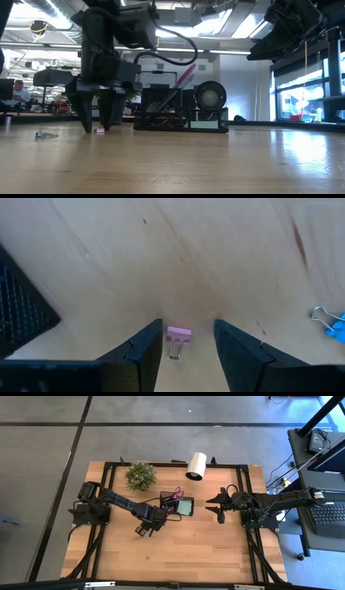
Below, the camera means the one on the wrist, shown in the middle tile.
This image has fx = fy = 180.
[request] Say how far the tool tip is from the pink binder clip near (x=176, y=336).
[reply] ~0.010 meters
